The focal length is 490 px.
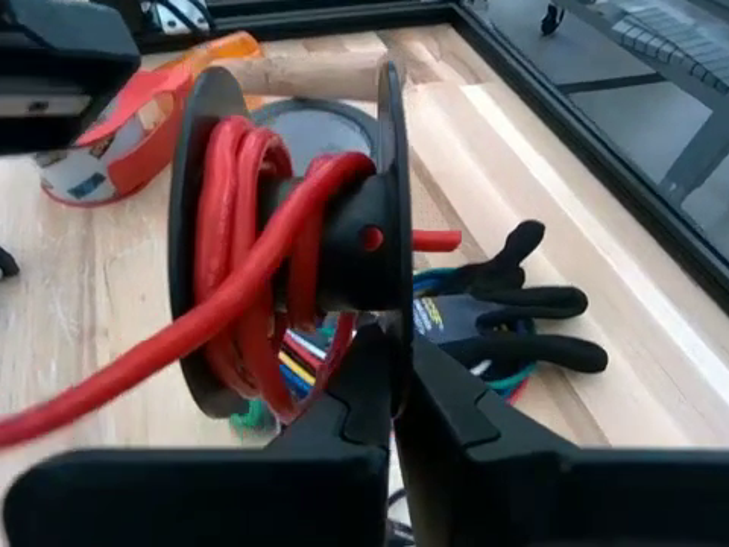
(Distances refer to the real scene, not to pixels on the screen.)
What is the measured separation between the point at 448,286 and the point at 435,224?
0.082m

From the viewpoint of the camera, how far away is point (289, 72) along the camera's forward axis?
13.00 inches

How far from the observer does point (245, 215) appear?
0.317 ft

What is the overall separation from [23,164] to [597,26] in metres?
1.595

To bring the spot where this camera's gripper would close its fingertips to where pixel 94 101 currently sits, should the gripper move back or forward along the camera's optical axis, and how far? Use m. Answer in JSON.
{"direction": "forward", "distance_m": 0.035}

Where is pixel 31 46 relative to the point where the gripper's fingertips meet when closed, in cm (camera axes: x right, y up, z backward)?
(-9.3, 7.8, -1.5)

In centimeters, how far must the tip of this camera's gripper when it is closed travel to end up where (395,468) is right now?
18.0

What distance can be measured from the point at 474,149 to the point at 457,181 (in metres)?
0.049

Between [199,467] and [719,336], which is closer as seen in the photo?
[199,467]

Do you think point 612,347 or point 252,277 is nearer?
point 252,277

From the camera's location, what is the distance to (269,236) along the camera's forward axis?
0.306ft

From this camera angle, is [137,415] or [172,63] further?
[172,63]

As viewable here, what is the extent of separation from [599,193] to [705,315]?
0.127 meters

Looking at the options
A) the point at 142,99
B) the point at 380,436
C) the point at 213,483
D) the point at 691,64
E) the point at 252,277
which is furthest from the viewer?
the point at 691,64

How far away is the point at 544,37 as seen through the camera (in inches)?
94.65

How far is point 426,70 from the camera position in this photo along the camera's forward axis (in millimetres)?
527

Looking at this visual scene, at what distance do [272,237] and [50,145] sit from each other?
0.115 m

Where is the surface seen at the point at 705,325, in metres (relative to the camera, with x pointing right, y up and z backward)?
(0.236, -0.036, -0.351)

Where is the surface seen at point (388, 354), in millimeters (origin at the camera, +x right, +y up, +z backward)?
(4, -15, -89)

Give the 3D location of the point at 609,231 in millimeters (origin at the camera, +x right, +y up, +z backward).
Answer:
(195, 33, -401)

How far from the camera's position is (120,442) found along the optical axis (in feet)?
0.852

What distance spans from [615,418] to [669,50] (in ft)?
4.475

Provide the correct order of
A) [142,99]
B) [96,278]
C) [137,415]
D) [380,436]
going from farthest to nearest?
[142,99], [96,278], [137,415], [380,436]

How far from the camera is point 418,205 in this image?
1.302ft

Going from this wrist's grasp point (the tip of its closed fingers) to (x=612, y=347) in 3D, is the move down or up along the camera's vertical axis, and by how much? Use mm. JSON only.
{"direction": "down", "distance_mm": 31}

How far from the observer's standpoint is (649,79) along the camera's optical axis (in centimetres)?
223.9

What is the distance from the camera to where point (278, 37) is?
533 millimetres
